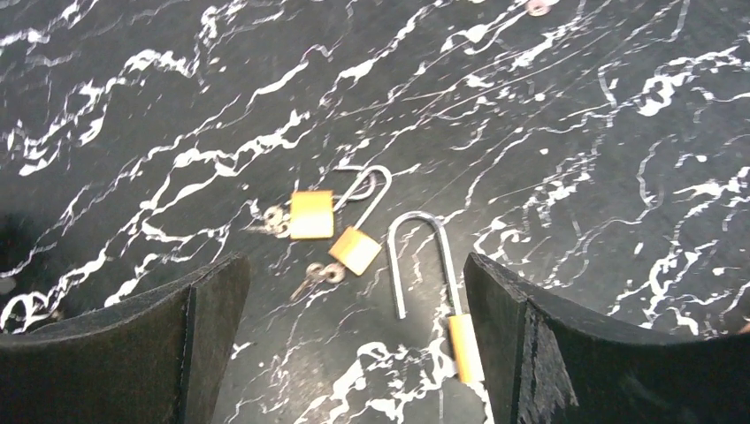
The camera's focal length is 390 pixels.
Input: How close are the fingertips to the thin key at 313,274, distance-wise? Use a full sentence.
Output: The straight-line distance between the gripper tips and the thin key at 313,274 is 149 mm.
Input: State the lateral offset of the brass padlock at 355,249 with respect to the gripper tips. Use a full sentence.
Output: For the fingers to line up with the brass padlock at 355,249, the hand should shift 6 mm to the left.
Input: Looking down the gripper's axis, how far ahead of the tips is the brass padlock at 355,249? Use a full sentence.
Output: The brass padlock at 355,249 lies ahead of the gripper tips, along the gripper axis, by 80 mm.
